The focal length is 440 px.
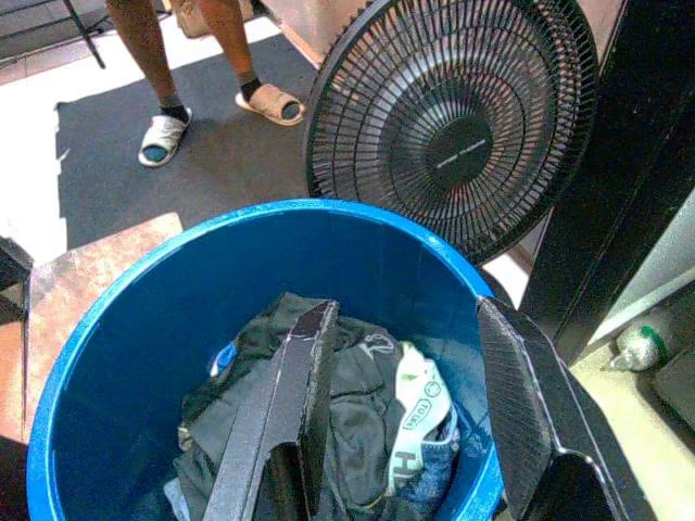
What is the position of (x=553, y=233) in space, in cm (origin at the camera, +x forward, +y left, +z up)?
(69.1, -30.6, 4.7)

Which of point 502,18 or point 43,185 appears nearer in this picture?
point 502,18

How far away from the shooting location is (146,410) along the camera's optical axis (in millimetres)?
381

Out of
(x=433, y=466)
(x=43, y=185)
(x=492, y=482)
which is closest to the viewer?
(x=492, y=482)

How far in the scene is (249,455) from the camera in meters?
0.068

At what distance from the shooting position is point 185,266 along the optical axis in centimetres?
38.1

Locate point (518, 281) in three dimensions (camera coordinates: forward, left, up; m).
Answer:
(0.944, -0.344, -0.037)

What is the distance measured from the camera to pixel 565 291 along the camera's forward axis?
2.412 ft

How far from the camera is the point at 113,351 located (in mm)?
344

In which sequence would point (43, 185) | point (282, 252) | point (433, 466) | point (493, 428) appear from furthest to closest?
point (43, 185) > point (282, 252) > point (433, 466) > point (493, 428)

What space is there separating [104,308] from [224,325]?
13.0 centimetres

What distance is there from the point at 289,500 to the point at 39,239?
133.4 cm

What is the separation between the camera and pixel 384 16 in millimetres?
382

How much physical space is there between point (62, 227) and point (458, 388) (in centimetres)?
116.4

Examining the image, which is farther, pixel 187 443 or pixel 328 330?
pixel 187 443

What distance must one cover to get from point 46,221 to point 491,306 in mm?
1370

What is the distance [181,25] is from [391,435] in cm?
186.0

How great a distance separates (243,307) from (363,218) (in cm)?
16.1

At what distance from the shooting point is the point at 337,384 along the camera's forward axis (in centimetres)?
41.6

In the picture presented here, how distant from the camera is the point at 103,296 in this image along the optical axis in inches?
13.38

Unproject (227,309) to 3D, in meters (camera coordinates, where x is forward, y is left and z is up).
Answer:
(0.439, 0.126, -0.045)

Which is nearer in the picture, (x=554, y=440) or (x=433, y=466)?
(x=554, y=440)

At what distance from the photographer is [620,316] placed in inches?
31.40
